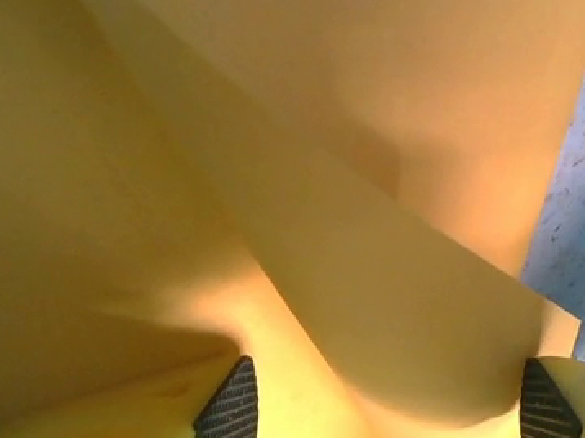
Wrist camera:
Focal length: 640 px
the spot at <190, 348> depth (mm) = 87
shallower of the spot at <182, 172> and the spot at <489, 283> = spot at <182, 172>
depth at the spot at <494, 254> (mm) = 122
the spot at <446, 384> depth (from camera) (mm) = 101
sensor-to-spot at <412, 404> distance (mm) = 103
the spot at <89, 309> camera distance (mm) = 75
